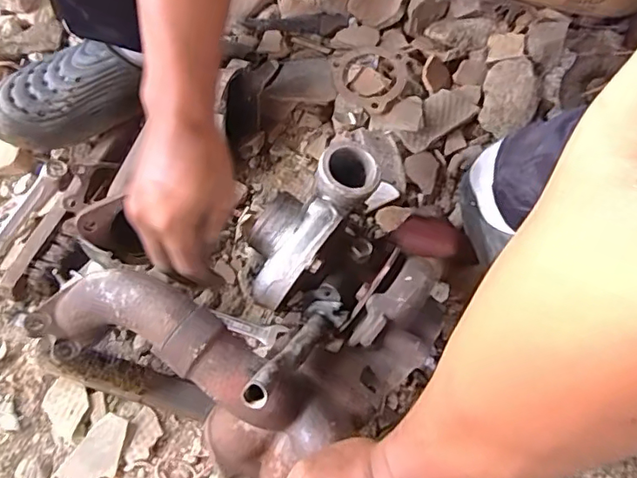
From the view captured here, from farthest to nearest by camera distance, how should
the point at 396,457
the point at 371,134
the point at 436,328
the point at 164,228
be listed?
the point at 371,134, the point at 436,328, the point at 164,228, the point at 396,457

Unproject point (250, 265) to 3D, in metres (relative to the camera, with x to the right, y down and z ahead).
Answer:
(-0.069, 0.025, 0.529)

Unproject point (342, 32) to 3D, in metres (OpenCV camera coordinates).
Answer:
(0.028, -0.254, 0.645)

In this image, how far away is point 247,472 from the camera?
437 millimetres

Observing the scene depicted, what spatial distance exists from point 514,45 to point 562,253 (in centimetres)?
53.1

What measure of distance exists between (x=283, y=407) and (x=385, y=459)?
0.086 m

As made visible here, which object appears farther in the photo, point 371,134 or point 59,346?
point 371,134

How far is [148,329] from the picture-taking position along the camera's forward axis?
0.386 m

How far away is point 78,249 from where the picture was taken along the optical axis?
51.9cm

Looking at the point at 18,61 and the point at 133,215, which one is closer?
the point at 133,215

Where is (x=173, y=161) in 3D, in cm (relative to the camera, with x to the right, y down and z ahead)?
(-11.1, -5.9, 39.5)

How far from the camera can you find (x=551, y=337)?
0.186 metres

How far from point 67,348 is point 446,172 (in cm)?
42.1

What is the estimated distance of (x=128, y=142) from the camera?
0.602m

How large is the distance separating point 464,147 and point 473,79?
92mm

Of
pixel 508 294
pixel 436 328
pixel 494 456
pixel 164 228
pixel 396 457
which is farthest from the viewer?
pixel 436 328

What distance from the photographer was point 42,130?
0.523 metres

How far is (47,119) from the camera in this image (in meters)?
0.523

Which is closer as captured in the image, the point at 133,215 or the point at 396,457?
the point at 396,457

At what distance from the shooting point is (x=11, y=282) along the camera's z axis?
49.5 cm

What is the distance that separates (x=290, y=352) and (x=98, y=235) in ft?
0.707

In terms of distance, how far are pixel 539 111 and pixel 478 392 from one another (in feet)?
1.593

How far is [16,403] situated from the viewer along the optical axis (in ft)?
1.587
